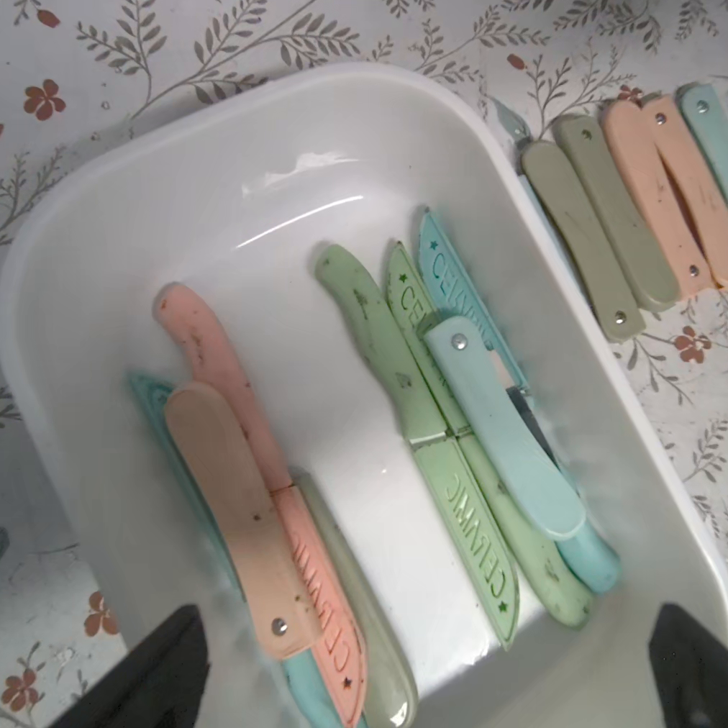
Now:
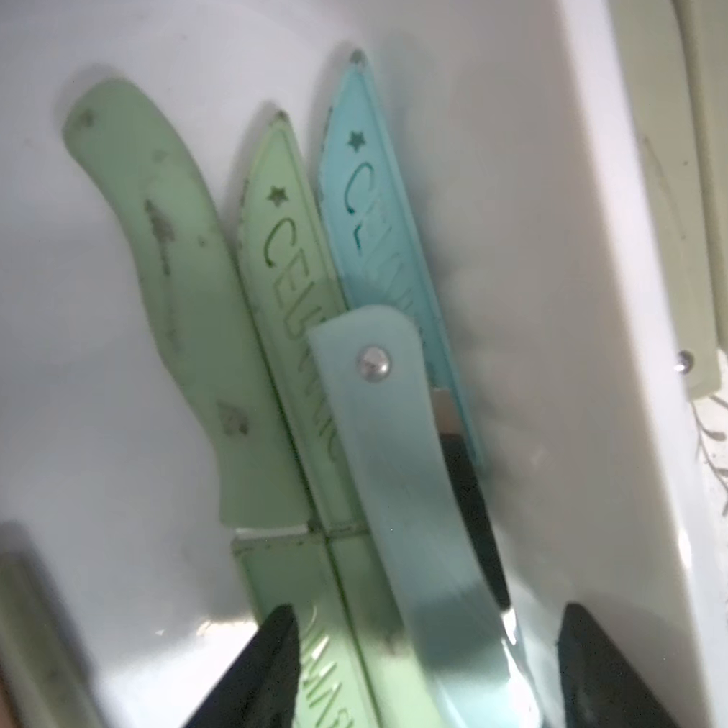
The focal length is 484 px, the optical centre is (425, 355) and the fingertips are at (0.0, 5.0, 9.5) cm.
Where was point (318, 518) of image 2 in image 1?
[450, 427]
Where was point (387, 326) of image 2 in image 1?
[461, 324]
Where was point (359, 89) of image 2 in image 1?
[430, 223]
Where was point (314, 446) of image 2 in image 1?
[441, 391]
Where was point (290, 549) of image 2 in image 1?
[440, 445]
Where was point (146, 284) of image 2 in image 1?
[354, 327]
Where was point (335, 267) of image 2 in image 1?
[435, 304]
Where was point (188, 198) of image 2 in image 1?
[369, 285]
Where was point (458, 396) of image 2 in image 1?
[510, 359]
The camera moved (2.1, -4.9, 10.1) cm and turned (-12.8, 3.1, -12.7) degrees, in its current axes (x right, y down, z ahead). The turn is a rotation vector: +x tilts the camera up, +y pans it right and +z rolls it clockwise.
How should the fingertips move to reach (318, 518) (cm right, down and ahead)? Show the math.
Same point in image 1: (450, 427)
Lens distortion: small
Corrected for the turn = (450, 427) rotated by (12.8, -3.1, 12.7) degrees = (419, 320)
Parallax in y = 320 - 518 = -198 px
Pixels from centre = 320 - 355 = -35 px
Depth = (focal length · move down - pixels from centre · move ahead) / parallax = (484 · (-4.9) - (-35) · 10.1) / (-198) = (-2371.6 - (-353.5)) / (-198) = -2018.1 / (-198) = 10.2 cm
Right of the camera ≈ -2.3 cm
Down from the camera ≈ 3.2 cm
From the fingertips = (right, down, depth) - fingertips = (-2.3, 3.2, 10.2) - (0.0, 5.0, 9.5) = (-2.3, -1.8, 0.7) cm
Between the fingers? maybe
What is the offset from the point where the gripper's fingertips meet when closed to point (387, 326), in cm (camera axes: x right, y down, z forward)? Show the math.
Same point in image 1: (461, 324)
Lens distortion: small
Corrected for the turn = (461, 324) rotated by (12.8, -3.1, 12.7) degrees = (454, 219)
Parallax in y = 219 - 326 = -107 px
Pixels from centre = 219 - 355 = -136 px
Depth = (focal length · move down - pixels from centre · move ahead) / parallax = (484 · (-4.9) - (-136) · 10.1) / (-107) = (-2371.6 - (-1373.6)) / (-107) = -998 / (-107) = 9.3 cm
Right of the camera = (x - centre x) · depth / focal length = (387 - 425) · 9.3 / 484 = -0.7 cm
Down from the camera = (y - centre y) · depth / focal length = (326 - 355) · 9.3 / 484 = -0.6 cm
From the fingertips = (right, down, depth) - fingertips = (-0.7, -0.6, 9.3) - (0.0, 5.0, 9.5) = (-0.7, -5.6, -0.2) cm
Between the fingers? no
